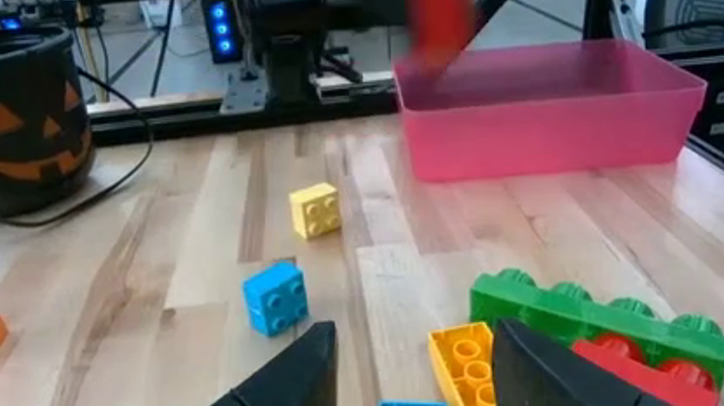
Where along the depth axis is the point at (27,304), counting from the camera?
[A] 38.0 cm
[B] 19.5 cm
[A] 38.0 cm

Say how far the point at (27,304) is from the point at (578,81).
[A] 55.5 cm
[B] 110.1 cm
[A] 55.5 cm

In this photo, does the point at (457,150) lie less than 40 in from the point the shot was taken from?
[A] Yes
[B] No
[A] Yes

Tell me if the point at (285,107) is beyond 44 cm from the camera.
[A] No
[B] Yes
[B] Yes

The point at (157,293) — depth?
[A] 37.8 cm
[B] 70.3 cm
[A] 37.8 cm

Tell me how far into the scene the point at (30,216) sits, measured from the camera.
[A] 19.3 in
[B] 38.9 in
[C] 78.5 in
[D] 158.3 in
[A] 19.3 in

